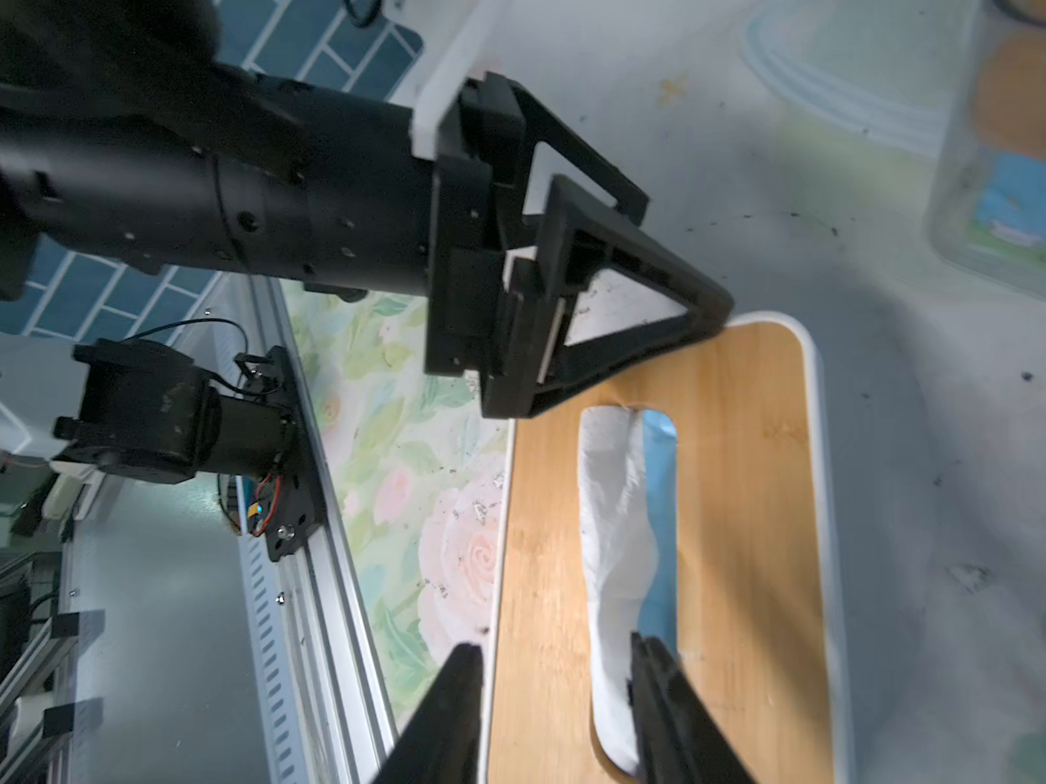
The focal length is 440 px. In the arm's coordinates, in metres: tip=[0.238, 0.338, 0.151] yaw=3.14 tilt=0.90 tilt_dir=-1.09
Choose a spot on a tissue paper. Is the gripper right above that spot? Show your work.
Tissue paper: pixel (612, 530)
Where the gripper would land: (637, 624)
Error right in the image ≈ -0.006 m
Error up in the image ≈ 0.027 m
Image right, in the arm's axes = (cos(yaw), sin(yaw)) = (cos(3.14), sin(3.14)) = (-1.000, 0.002)
Image up, in the arm's axes = (-sin(yaw), cos(yaw)) = (-0.002, -1.000)
Move = error right × image right + error up × image up = -0.006 × (-1.000, 0.002) + 0.027 × (-0.002, -1.000) = (0.006, -0.027) m
Target = tip + move = (0.238, 0.338) + (0.006, -0.027) = (0.244, 0.311) m
Distance to move = √(0.006² + (-0.027)²) = 0.028 m
Lined up (within 0.02 m)? 0.028 ≥ 0.02, so no
